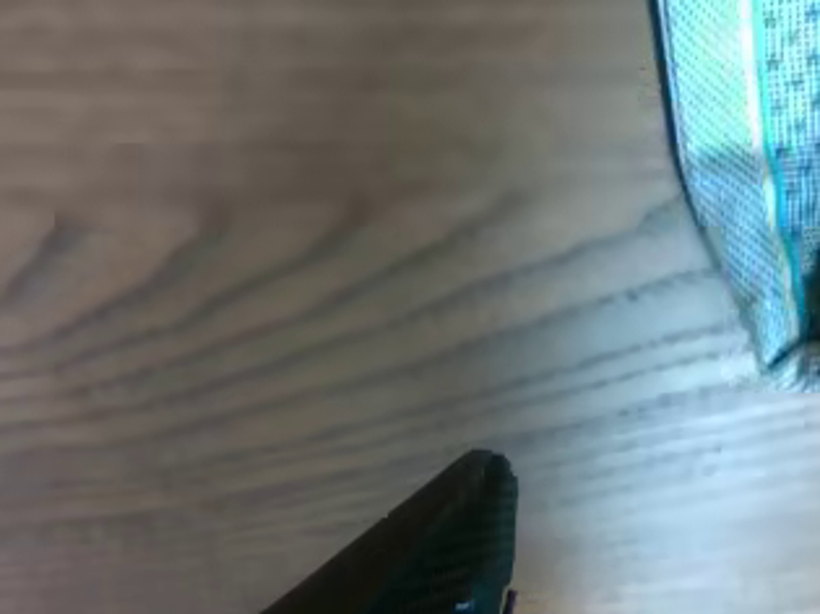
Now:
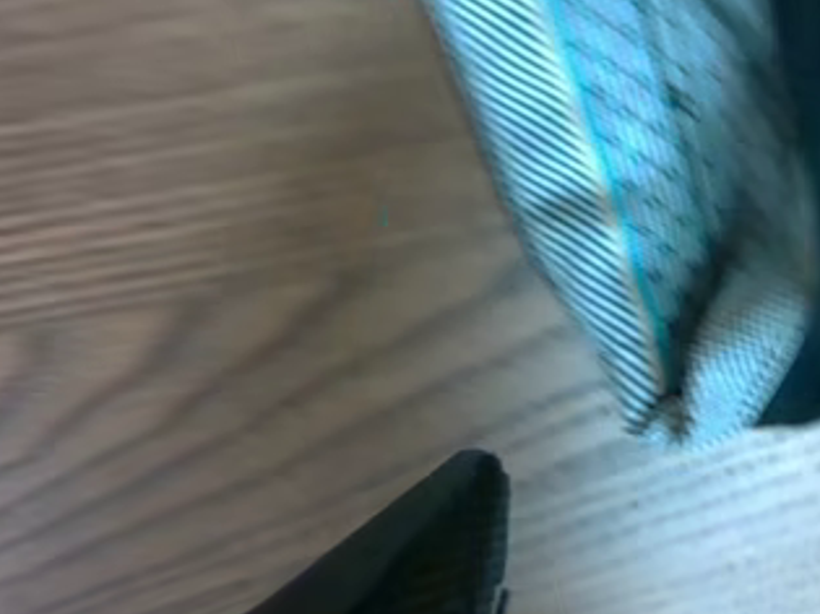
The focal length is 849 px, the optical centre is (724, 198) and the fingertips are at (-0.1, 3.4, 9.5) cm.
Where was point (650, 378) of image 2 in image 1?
[785, 323]
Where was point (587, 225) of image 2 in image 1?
[742, 180]
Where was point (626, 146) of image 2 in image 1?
[786, 115]
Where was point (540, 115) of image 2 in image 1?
[718, 76]
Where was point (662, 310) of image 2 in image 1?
[799, 265]
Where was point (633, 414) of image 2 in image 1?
[767, 355]
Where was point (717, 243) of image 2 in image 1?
out of view
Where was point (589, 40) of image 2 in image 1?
[776, 14]
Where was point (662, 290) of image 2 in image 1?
[800, 247]
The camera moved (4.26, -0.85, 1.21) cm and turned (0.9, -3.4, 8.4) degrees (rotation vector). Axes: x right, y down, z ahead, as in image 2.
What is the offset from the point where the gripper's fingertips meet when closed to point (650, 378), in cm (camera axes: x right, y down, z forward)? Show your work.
Same point in image 1: (785, 323)
Lens distortion: small
Without the rotation = (785, 323) rotated by (-0.9, 3.4, -8.4) degrees = (855, 323)
Parallax in x = 855 - 650 = 205 px
Pixels from centre = 855 - 724 = 131 px
Depth = (focal length × move right - pixels from centre × move ahead) / parallax = (849 × 4.26 - 131 × 1.21) / 205 = (3616.74 - 158.51) / 205 = 3458.23 / 205 = 16.9 cm
Right of the camera = (x - centre x) × depth / focal length = (650 - 724) × 16.9 / 849 = -1.5 cm
Down from the camera = (y - centre y) × depth / focal length = (378 - 198) × 16.9 / 849 = 3.6 cm
Offset = (right, down, depth) - fingertips = (-1.5, 3.6, 16.9) - (-0.1, 3.4, 9.5) = (-1.4, 0.2, 7.4) cm
If I closed now, would that point be between the fingertips? no
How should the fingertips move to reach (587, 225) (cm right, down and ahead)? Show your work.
Same point in image 1: (742, 180)
Lens distortion: small
Without the rotation = (742, 180) rotated by (-0.9, 3.4, -8.4) degrees = (790, 187)
Parallax in x = 790 - 587 = 203 px
Pixels from centre = 790 - 724 = 66 px
Depth = (focal length × move right - pixels from centre × move ahead) / parallax = (849 × 4.26 - 66 × 1.21) / 203 = (3616.74 - 79.86) / 203 = 3536.88 / 203 = 17.4 cm
Right of the camera = (x - centre x) × depth / focal length = (587 - 724) × 17.4 / 849 = -2.8 cm
Down from the camera = (y - centre y) × depth / focal length = (225 - 198) × 17.4 / 849 = 0.6 cm
Offset = (right, down, depth) - fingertips = (-2.8, 0.6, 17.4) - (-0.1, 3.4, 9.5) = (-2.7, -2.8, 7.9) cm
If I closed now, would that point be between the fingertips? no
